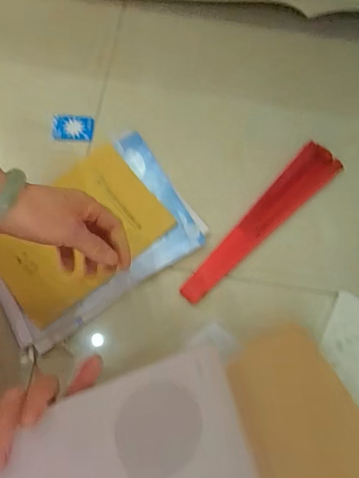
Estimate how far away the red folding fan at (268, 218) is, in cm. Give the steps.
Edge pixels: (329, 151), (183, 296)
Real span: about 27.2 cm
Apparent span = sqrt((329 - 183)^2 + (296 - 151)^2) = 206 px
Focal length: about 370 px
Distance = focal length * real span / apparent span = 370 * 27.2 / 206 = 48.9 cm
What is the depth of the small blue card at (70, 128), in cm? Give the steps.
Edge pixels: (51, 126), (94, 129)
Real span: about 6.1 cm
Apparent span = sqrt((94 - 51)^2 + (129 - 126)^2) = 43 px
Distance = focal length * real span / apparent span = 370 * 6.1 / 43 = 52.5 cm
